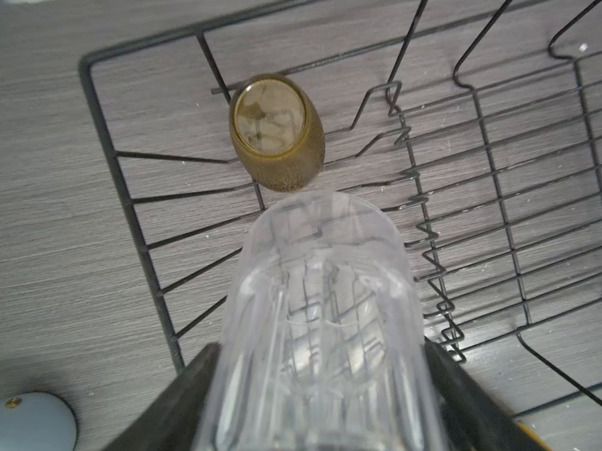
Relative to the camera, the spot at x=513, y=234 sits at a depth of 25.5 cm.
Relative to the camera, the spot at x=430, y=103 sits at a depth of 23.0 cm.
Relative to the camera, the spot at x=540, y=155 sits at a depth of 24.9 cm.
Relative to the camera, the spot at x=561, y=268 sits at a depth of 25.9 cm.
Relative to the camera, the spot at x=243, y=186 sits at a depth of 25.7 cm.
